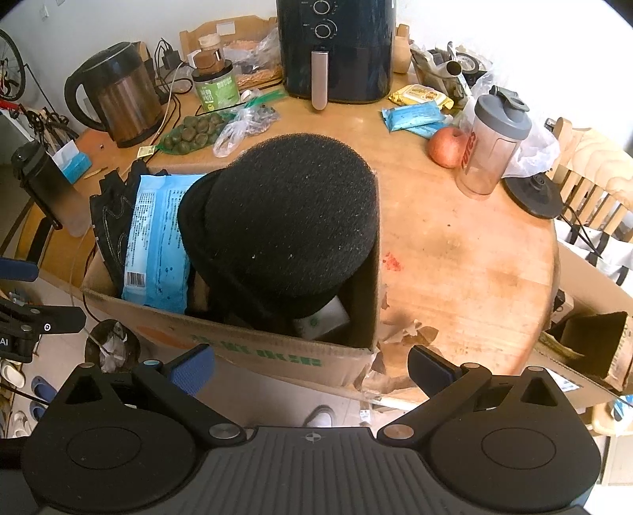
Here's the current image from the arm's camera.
Prompt: What's the depth to the spot at (266, 51) in cm? Answer in JSON.
Response: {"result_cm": 67.4}

Prompt: How far is the spot at (424, 243) from me, looking through this camera in cm? Answer in JSON.
Response: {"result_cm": 41.4}

Prompt: The spot at (510, 172) and the spot at (131, 97): which one is nearer to the camera? Answer in JSON.
Response: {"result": "spot at (510, 172)"}

Prompt: Can you tell how far the spot at (522, 231) is from the camera in cm? Answer in JSON.
Response: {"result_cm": 41.8}

Prompt: the depth at the spot at (74, 283) in cm? Answer in JSON.
Response: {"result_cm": 41.9}

Prompt: Checking: how far is the spot at (480, 242) from my camera right now in cm? Answer in JSON.
Response: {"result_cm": 41.1}

Prompt: Distance from the spot at (480, 242) to the spot at (510, 172) in cm? Answer in JSON.
Response: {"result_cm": 14.7}

